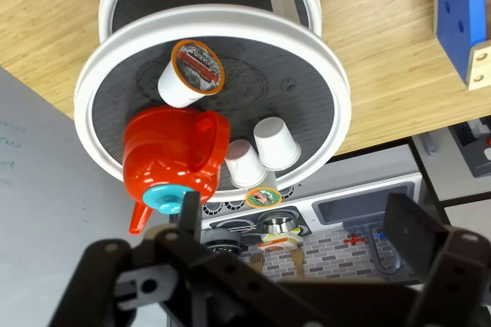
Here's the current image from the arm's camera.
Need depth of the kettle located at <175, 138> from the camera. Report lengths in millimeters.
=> 327 millimeters
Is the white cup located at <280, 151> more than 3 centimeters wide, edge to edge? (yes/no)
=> Yes
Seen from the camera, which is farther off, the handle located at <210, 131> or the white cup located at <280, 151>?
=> The white cup
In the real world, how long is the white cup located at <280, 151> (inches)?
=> 2.4 inches
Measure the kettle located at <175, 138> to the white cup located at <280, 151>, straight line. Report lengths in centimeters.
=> 11.3 centimeters
